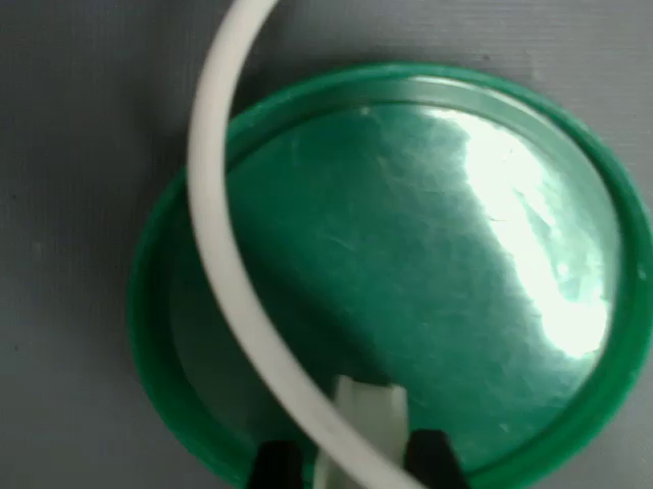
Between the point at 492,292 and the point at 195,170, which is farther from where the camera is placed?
the point at 492,292

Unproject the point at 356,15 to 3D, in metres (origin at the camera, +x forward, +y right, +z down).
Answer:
(0.098, 0.004, -0.036)

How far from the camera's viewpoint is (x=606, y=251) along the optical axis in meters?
0.111

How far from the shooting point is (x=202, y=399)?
0.399 ft

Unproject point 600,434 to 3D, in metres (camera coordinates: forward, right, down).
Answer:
(0.131, 0.057, 0.040)

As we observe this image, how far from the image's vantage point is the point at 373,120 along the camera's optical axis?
102 millimetres

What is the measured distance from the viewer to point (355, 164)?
10.5 cm

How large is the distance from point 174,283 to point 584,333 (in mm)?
77

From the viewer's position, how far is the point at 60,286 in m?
0.114

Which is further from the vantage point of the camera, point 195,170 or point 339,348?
point 339,348

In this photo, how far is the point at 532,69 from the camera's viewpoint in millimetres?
102

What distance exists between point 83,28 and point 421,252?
0.218ft

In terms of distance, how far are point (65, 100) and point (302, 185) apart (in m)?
0.040

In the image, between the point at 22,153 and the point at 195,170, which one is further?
the point at 22,153

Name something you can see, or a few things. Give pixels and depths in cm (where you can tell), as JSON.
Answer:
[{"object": "lid", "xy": [429, 255], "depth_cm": 11.2}, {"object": "white cable", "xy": [230, 276]}, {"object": "terminal", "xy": [362, 427]}]

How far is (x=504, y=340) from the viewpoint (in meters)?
0.118

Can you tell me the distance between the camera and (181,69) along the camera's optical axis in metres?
0.099

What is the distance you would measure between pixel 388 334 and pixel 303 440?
0.029 m
